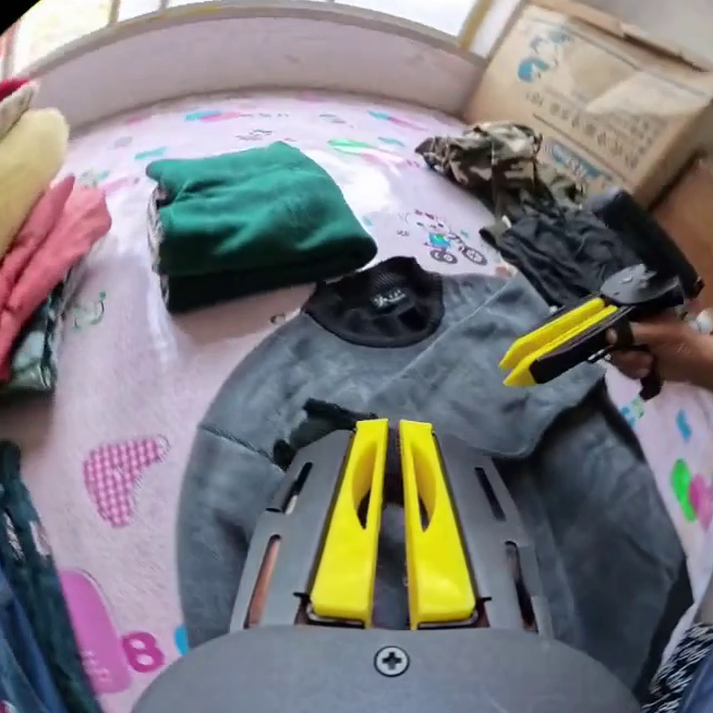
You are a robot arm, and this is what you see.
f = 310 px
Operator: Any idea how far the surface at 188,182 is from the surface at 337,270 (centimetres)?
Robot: 23.8 centimetres
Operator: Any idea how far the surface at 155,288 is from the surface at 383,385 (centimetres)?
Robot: 31.4 centimetres
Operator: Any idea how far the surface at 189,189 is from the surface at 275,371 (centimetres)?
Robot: 27.4 centimetres
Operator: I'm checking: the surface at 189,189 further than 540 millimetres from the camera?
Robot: no
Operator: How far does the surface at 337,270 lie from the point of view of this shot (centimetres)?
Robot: 40.1 centimetres
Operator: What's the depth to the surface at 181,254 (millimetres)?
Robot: 278 millimetres
